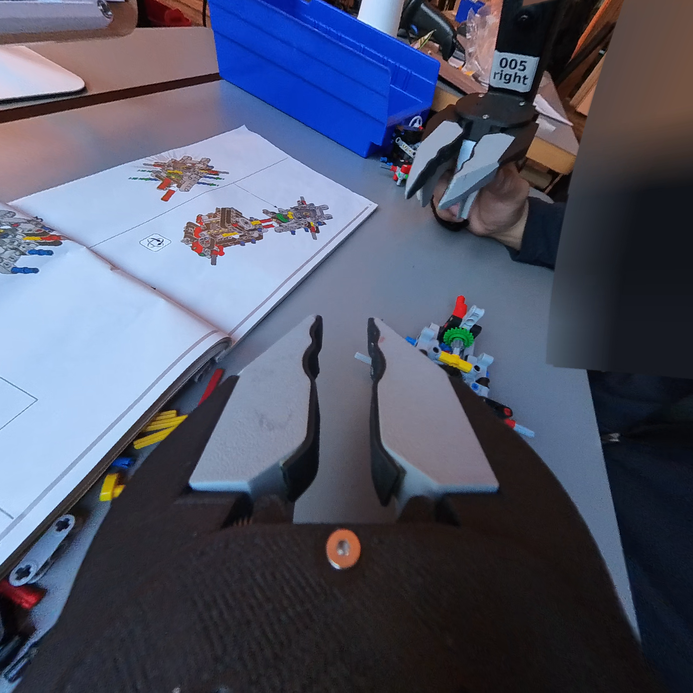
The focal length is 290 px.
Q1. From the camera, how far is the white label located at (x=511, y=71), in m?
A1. 0.265

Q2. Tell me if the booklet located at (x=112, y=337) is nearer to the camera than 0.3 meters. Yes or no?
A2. yes

